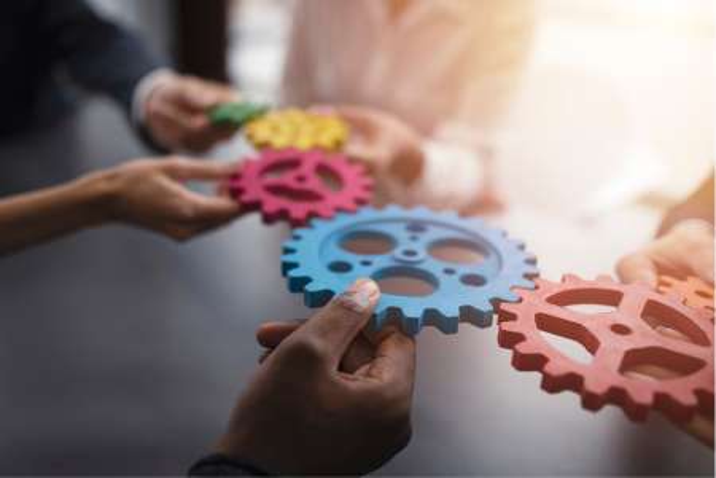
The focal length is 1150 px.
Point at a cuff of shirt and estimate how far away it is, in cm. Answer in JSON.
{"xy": [142, 104], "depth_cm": 113.9}
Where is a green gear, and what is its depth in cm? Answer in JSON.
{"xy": [236, 113], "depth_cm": 103.6}
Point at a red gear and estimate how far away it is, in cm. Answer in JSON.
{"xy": [299, 185], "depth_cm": 90.4}
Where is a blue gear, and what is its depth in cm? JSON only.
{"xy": [412, 260], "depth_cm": 80.0}
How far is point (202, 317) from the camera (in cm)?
92.5
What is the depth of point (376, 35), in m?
1.217
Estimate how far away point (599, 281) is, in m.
0.766
